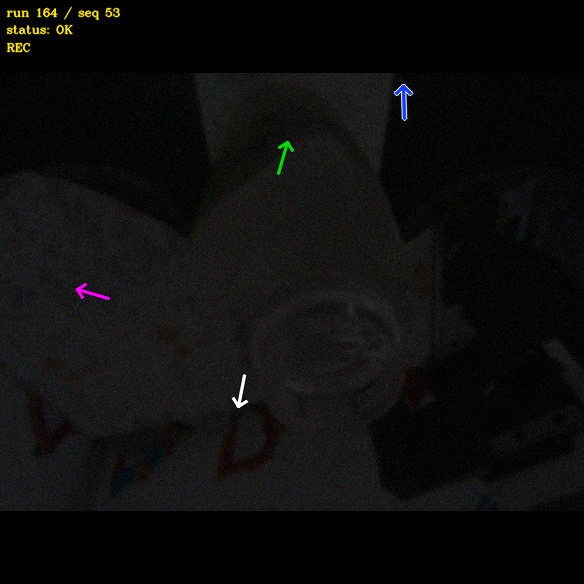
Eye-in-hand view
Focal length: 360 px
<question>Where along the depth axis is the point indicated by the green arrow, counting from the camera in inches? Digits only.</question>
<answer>3.2</answer>
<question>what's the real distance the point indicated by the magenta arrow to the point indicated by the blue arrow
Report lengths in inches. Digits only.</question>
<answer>20.8</answer>
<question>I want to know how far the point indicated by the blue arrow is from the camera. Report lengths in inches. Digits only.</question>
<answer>4.1</answer>
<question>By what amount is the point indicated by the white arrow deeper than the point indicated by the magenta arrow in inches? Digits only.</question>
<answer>8.2</answer>
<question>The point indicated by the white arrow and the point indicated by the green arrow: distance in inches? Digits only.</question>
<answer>27.4</answer>
